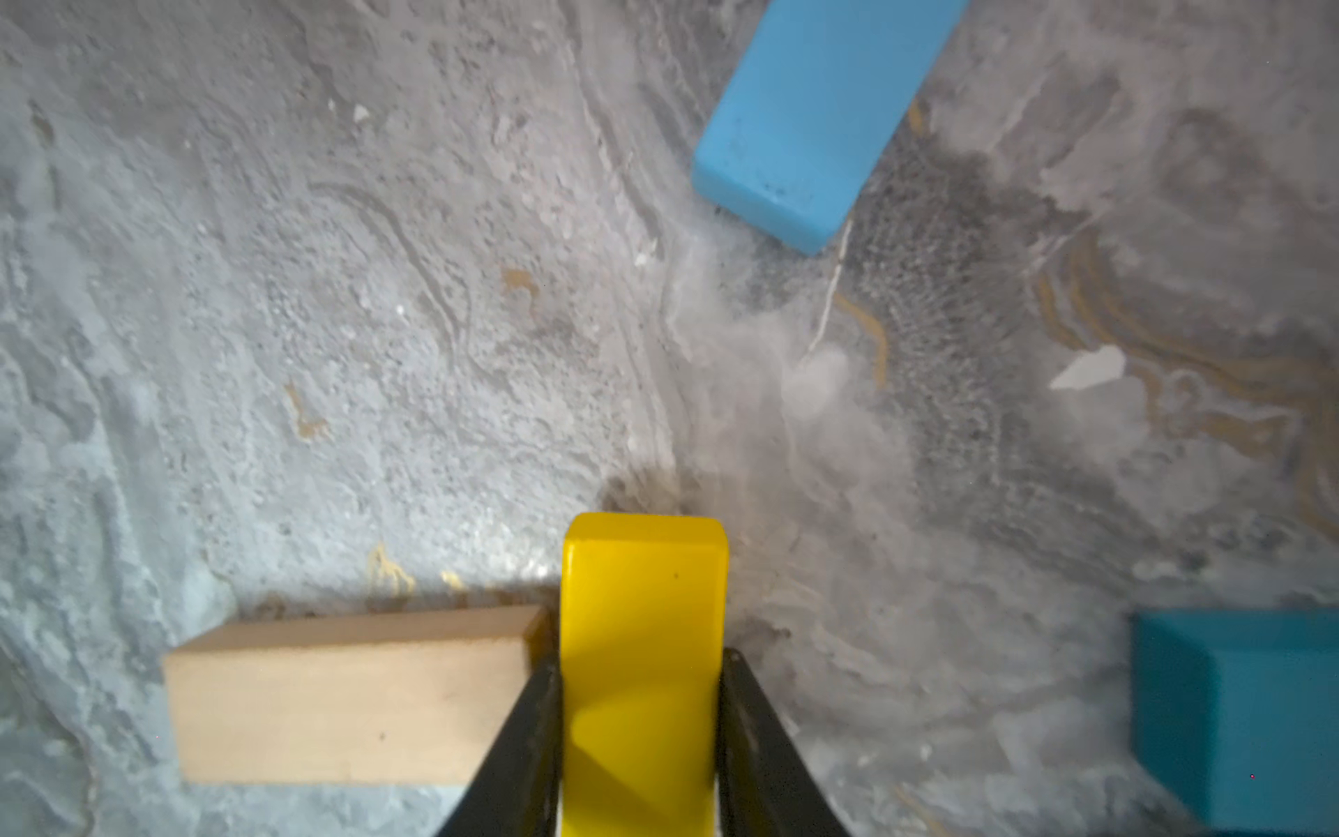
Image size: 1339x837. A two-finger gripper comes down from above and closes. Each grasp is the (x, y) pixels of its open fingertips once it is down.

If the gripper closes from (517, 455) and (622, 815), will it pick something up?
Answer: No

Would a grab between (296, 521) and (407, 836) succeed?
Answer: Yes

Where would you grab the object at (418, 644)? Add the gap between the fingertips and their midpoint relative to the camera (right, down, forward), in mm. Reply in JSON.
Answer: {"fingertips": [[357, 566], [389, 791]], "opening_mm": 52, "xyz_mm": [-63, 59, 110]}

